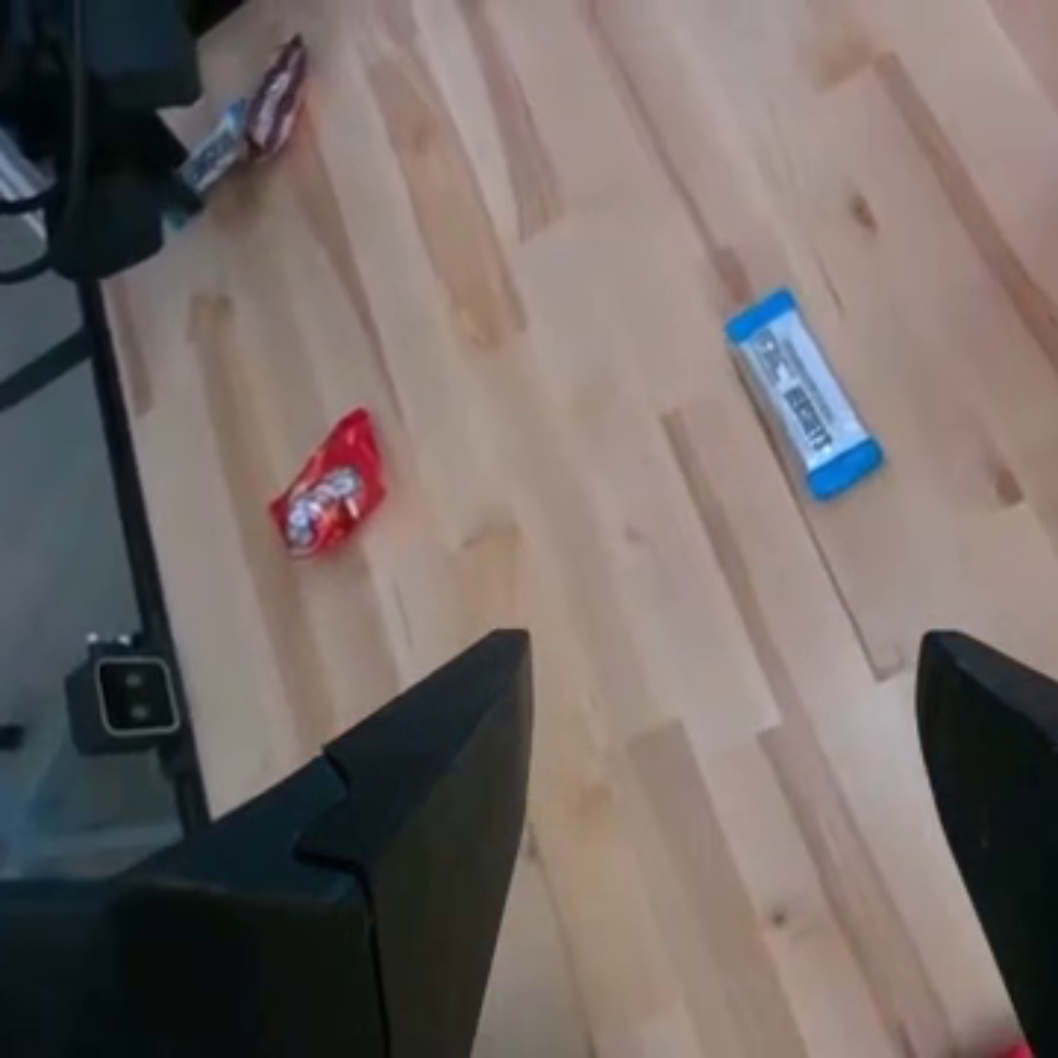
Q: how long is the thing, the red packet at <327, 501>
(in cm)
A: It's 7.2cm long.
